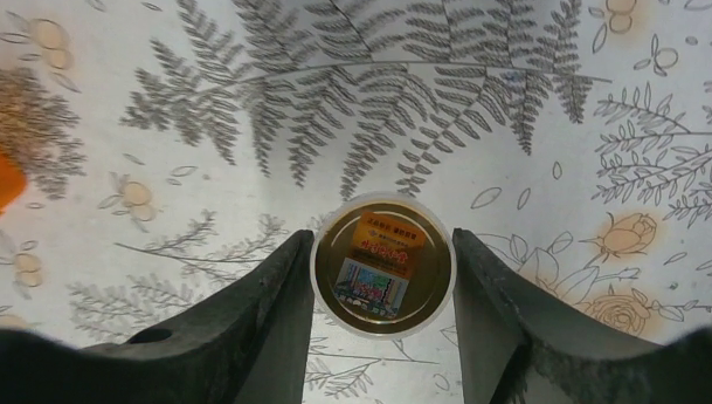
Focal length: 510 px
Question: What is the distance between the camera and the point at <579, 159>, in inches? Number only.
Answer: 6.7

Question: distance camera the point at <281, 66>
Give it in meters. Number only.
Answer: 0.165

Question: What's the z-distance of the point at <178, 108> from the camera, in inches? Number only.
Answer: 6.9

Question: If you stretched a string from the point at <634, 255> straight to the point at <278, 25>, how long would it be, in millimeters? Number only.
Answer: 152

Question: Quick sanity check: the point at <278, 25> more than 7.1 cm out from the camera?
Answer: yes

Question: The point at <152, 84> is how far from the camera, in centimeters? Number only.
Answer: 17.2

